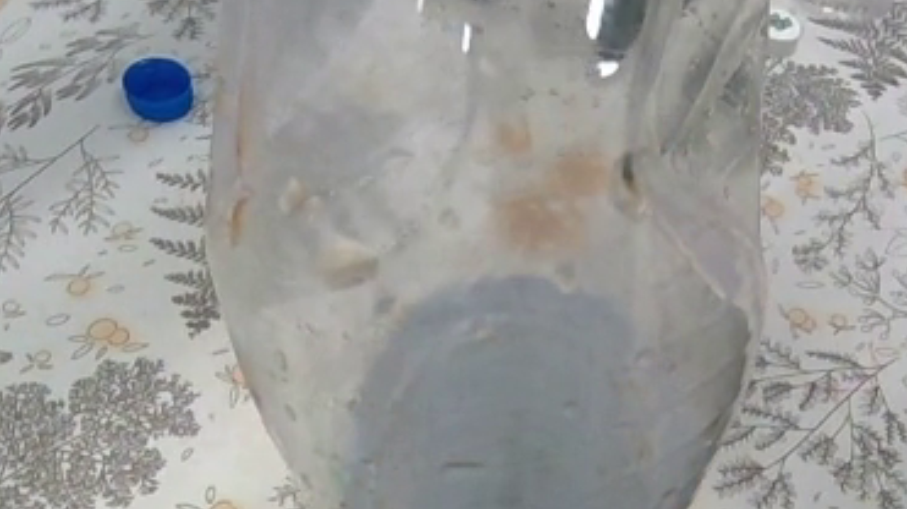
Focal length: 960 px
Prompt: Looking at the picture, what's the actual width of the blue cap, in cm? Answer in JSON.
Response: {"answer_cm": 3.0}

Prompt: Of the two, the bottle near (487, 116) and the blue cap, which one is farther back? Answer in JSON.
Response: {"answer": "blue cap"}

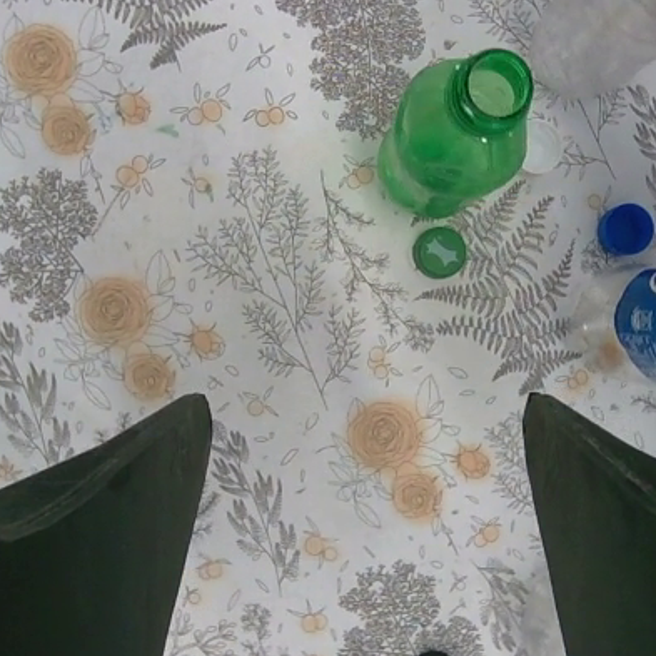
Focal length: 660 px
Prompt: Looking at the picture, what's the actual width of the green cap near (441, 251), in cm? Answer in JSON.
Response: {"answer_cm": 3.1}

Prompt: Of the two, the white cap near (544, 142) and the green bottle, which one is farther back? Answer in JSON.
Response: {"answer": "white cap"}

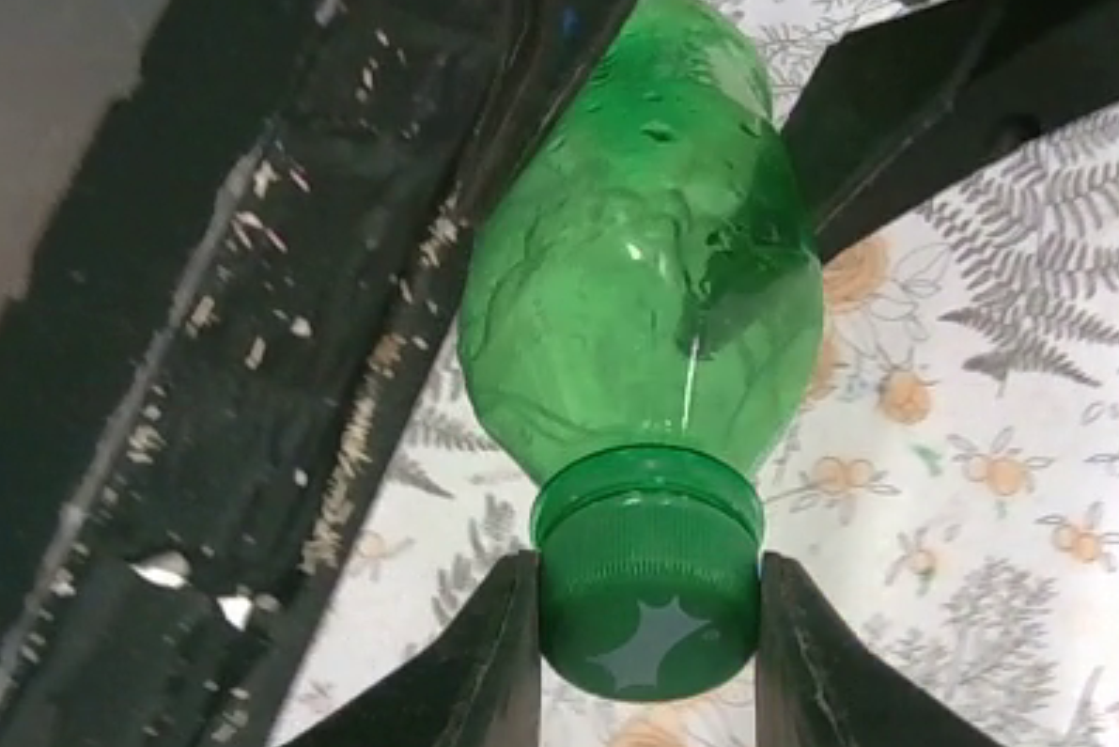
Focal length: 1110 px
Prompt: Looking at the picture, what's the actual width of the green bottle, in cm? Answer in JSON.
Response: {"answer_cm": 5.6}

